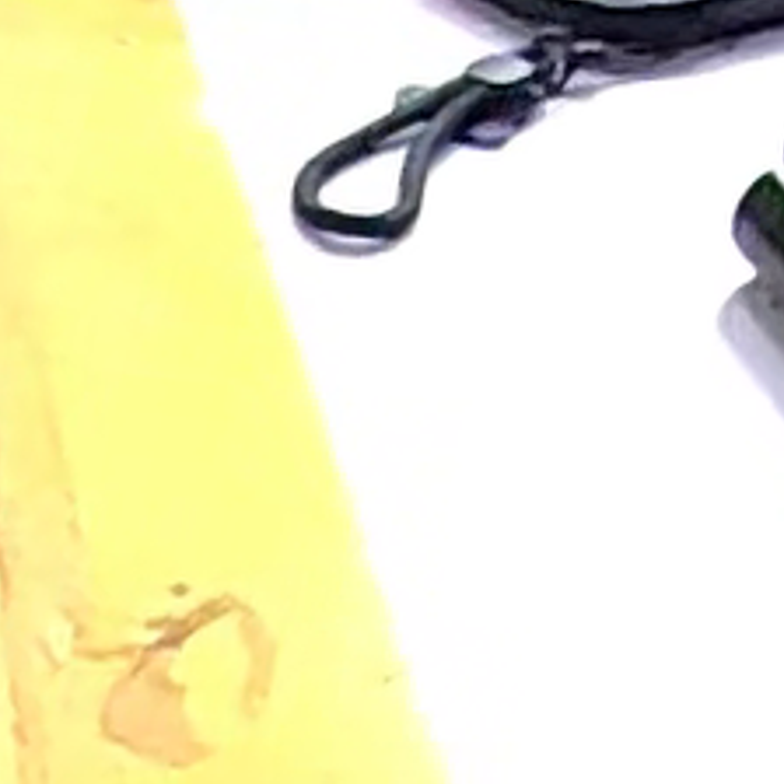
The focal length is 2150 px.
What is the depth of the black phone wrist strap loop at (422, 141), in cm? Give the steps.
Opposite edges: (306, 232), (575, 40)
Actual size ≈ 6.5 cm
Apparent size = √((575 - 306)² + (232 - 40)²) = 330 px
Depth = focal length · actual size / apparent size = 2150 · 6.5 / 330 = 42.3 cm
